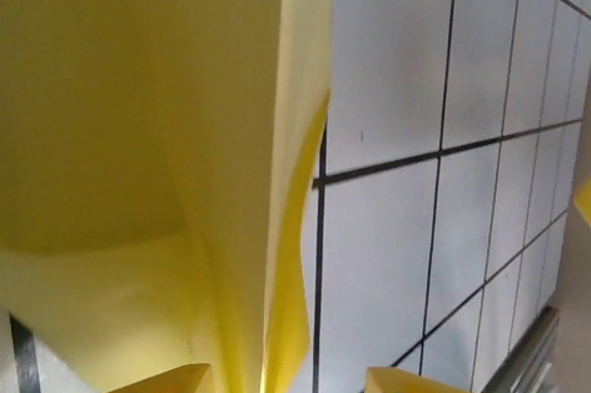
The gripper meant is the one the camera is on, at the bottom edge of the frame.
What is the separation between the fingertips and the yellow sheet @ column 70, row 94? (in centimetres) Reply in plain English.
Right now, the yellow sheet @ column 70, row 94 is 7.0 cm from the gripper tips.

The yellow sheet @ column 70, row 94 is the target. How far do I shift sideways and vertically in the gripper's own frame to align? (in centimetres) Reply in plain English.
The in-plane displacement from the gripper axis to the yellow sheet @ column 70, row 94 amounts to 4.2 cm to the left and 5.0 cm up.

